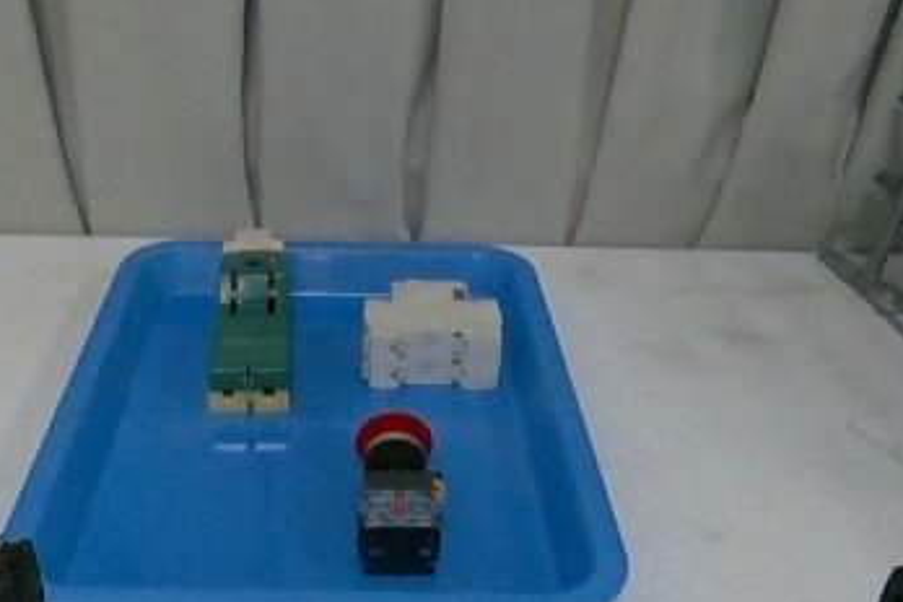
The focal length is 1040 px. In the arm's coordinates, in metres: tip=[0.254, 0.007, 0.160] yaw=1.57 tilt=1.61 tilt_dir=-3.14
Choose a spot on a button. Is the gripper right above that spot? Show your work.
Button: pixel (406, 496)
Going straight down, the gripper lands: below the image
Error right in the image ≈ 0.022 m
Error up in the image ≈ 0.287 m
Image right, in the arm's axes = (cos(yaw), sin(yaw)) = (cos(1.57), sin(1.57)) = (0.001, 1.000)
Image up, in the arm's axes = (-sin(yaw), cos(yaw)) = (-1.000, 0.001)
Move = error right * image right + error up * image up = 0.022 * (0.001, 1.000) + 0.287 * (-1.000, 0.001) = (-0.287, 0.022) m
New position = tip + move = (0.254, 0.007) + (-0.287, 0.022) = (-0.033, 0.029) m
Distance to move = sqrt((-0.287)^2 + 0.022^2) = 0.288 m
Lined up (within 0.02 m)? 0.288 >= 0.02, so no
